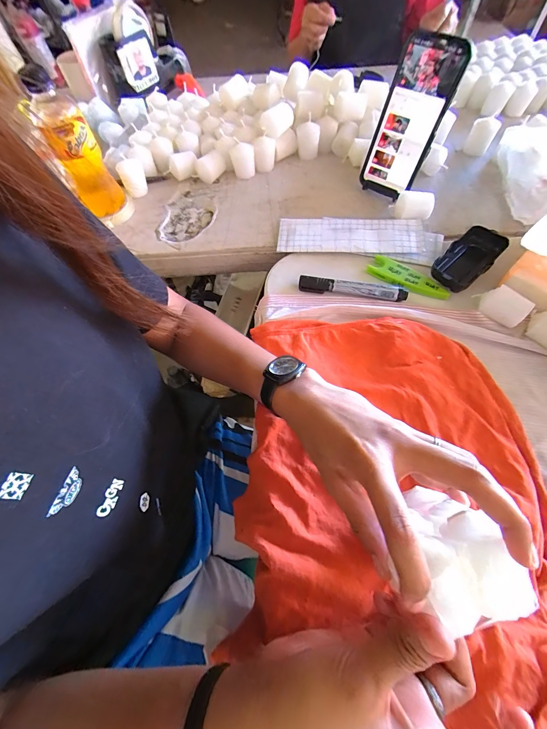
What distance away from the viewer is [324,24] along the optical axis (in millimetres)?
699

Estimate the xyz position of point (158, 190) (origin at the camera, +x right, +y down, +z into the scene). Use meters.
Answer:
(-0.197, -0.298, 0.508)

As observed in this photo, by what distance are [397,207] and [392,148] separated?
0.254 feet

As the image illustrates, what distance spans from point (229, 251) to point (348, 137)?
0.293 m

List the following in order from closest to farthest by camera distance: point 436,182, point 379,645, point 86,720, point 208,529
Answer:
point 379,645
point 86,720
point 208,529
point 436,182

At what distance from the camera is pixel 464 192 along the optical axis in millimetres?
483

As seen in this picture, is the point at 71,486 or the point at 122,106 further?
the point at 122,106

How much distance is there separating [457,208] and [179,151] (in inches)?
18.35

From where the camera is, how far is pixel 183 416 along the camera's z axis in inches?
15.55

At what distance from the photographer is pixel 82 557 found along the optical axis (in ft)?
0.693

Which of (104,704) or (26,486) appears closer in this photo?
(26,486)

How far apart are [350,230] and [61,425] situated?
0.411 meters

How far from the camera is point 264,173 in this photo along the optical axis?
50.7cm

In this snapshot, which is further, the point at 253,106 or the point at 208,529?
the point at 253,106

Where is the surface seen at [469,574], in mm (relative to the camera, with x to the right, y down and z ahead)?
(105, 113, 159)

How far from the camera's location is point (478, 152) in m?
0.520

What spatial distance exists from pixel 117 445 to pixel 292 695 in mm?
188

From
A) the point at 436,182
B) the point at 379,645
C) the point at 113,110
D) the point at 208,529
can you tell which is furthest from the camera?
the point at 113,110

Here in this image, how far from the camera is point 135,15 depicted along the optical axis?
1.912 feet

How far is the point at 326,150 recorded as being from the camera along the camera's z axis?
1.716ft

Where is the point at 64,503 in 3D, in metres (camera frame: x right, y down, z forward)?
(-0.138, 0.092, 0.195)

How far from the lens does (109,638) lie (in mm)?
301
